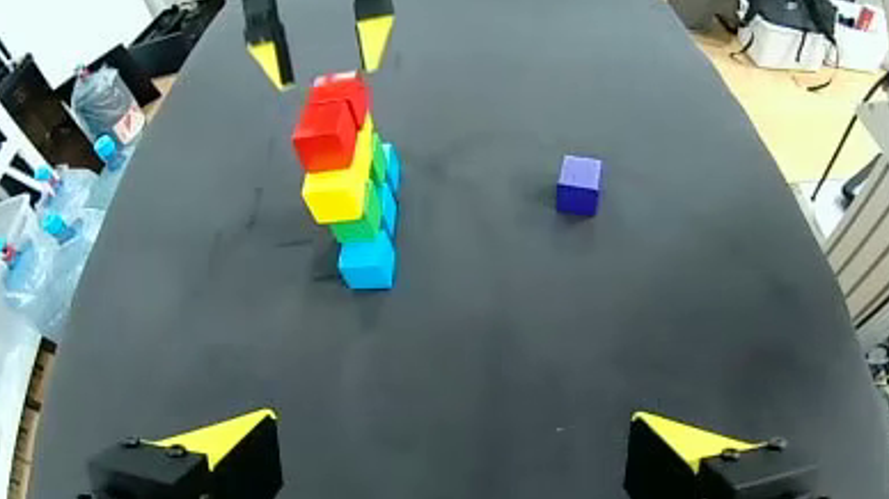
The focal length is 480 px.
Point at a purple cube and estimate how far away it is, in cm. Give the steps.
Pixel: (578, 188)
Edge pixels: (576, 213), (581, 156)
Span in pixels = √((581 - 576)² + (213 - 156)²) = 57 px
Real span ≈ 4.2 cm
Distance = focal length × real span / span in pixels = 480 × 4.2 / 57 = 35.4 cm
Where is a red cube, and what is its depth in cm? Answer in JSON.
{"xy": [324, 136], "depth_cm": 26.6}
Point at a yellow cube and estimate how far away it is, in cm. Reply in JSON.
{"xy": [333, 193], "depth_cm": 28.2}
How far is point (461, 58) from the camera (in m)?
0.49
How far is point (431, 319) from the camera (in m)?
0.32
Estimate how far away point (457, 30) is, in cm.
53.2
